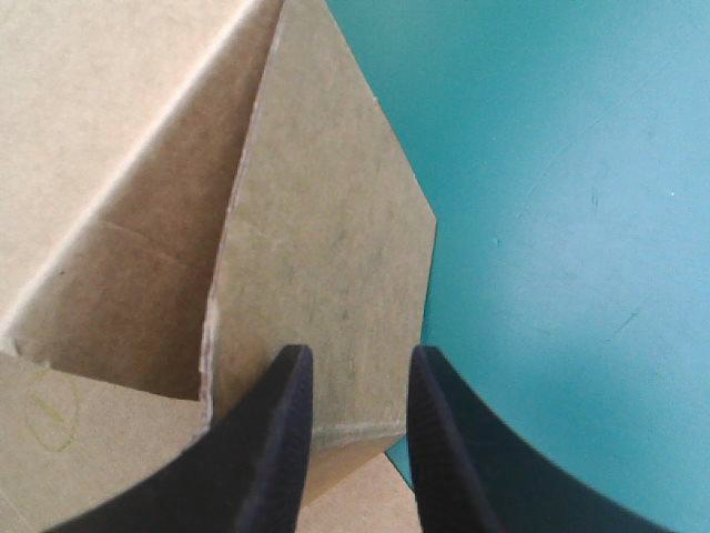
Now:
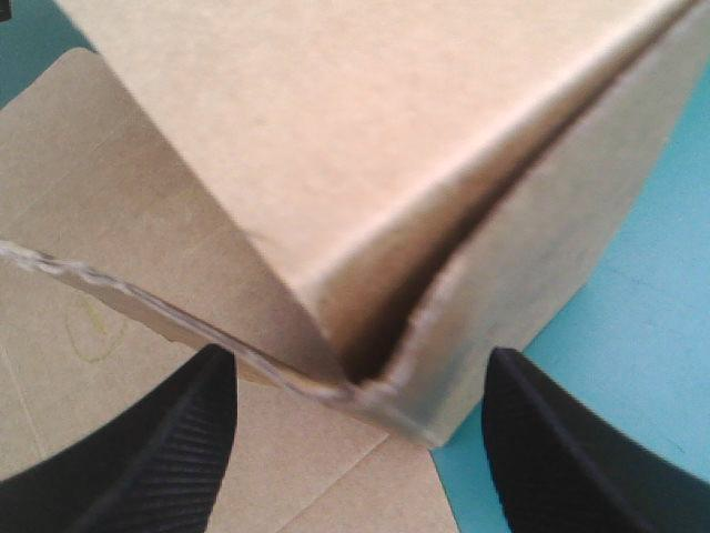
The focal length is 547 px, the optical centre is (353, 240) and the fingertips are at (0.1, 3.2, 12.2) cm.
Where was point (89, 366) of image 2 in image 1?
[59, 455]
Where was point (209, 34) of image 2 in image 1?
out of view
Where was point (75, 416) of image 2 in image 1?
[62, 504]
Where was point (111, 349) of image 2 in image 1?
[73, 432]
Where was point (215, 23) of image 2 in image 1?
out of view
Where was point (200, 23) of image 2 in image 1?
out of view
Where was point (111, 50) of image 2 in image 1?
out of view
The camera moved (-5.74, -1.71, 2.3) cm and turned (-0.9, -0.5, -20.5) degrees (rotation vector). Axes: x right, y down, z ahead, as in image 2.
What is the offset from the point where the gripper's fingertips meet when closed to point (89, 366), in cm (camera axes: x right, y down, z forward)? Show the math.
Match in image 1: (59, 455)
Lens distortion: small
Corrected for the turn = (59, 455) rotated by (0.9, 0.5, 20.5) degrees = (12, 330)
Disparity in x = 12 - 89 = -77 px
Pixels from centre = 12 - 353 = -341 px
Depth = (focal length * move right - pixels from centre * move ahead) / disparity = (547 * (-5.74) - (-341) * 2.3) / (-77) = (-3139.78 - (-784.3)) / (-77) = -2355.48 / (-77) = 30.6 cm
Right of the camera: about -14.6 cm
Down from the camera: about 7.0 cm
Offset = (right, down, depth) - fingertips = (-14.6, 7.0, 30.6) - (0.1, 3.2, 12.2) = (-14.7, 3.8, 18.4) cm
Would the fingertips close on that exact spot? no
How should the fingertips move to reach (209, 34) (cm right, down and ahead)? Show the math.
Match in image 1: out of view, so can't triangulate
Estimated depth: about 10.3 cm
Right of the camera = (x - centre x) * depth / focal length = (209 - 353) * 10.3 / 547 = -2.7 cm
Down from the camera = (y - centre y) * depth / focal length = (34 - 240) * 10.3 / 547 = -3.9 cm
Offset = (right, down, depth) - fingertips = (-2.7, -3.9, 10.3) - (0.1, 3.2, 12.2) = (-2.8, -7.1, -1.9) cm
Would the fingertips close on that exact spot? no
